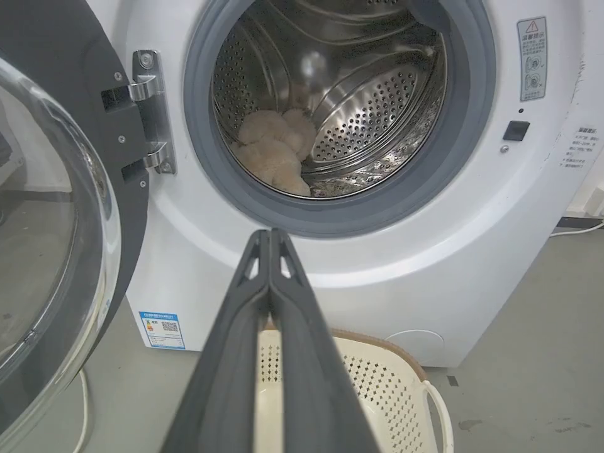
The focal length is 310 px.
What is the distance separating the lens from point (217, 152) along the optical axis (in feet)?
1.195

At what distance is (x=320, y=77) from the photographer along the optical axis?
663mm

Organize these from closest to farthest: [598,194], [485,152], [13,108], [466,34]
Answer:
[13,108], [466,34], [485,152], [598,194]

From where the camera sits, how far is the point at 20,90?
0.479ft

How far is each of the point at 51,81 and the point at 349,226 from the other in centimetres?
35.4

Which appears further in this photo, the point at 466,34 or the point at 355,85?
the point at 355,85

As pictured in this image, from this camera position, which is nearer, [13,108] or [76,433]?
[13,108]

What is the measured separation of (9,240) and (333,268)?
0.383m

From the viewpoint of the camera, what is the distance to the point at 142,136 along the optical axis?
0.302 metres

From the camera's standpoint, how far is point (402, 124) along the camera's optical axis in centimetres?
68.7

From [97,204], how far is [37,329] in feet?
0.498

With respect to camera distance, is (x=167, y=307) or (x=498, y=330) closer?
(x=167, y=307)

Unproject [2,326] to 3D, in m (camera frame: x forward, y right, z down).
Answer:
(0.234, -0.258, 0.088)

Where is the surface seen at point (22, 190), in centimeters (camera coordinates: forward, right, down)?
(20.8, -21.3, -2.7)

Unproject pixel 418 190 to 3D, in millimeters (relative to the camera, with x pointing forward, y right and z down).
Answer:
(403, 145, -46)

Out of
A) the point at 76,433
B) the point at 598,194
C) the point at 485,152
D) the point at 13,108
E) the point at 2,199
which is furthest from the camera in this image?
the point at 598,194

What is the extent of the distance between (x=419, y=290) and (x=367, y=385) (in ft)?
0.663

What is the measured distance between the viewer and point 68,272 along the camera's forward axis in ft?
0.854

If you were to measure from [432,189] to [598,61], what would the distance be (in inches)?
7.61

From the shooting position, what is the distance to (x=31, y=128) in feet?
0.558

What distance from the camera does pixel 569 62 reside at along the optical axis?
30.9cm

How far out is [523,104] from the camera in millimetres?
342

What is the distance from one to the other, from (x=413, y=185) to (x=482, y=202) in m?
0.088
